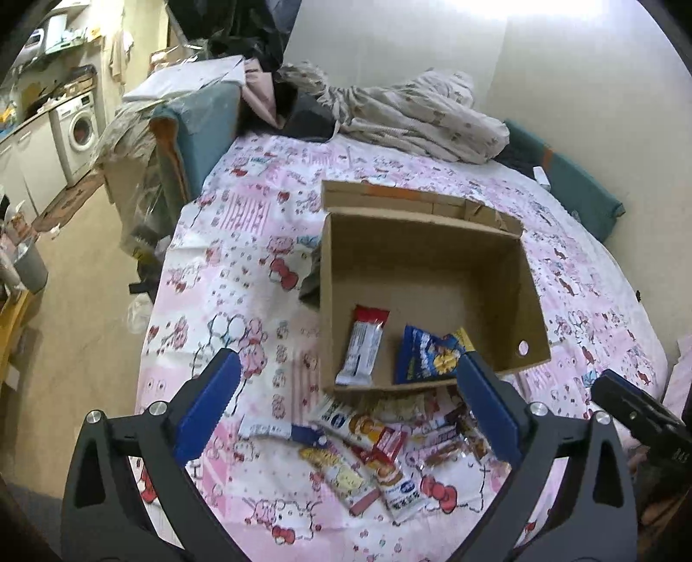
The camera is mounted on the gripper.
depth of the spot at pixel column 288, row 280	39.1 cm
the spot at pixel column 133, row 205 distance from viewpoint	51.4 cm
sensor-to-spot at pixel column 376, row 107 distance	92.2 cm
depth to the spot at pixel column 413, row 266	39.1 cm
distance from the spot at pixel column 133, row 205 to the spot at pixel column 413, row 266	69.2 cm
viewer distance to the spot at pixel column 259, row 130	82.1 cm
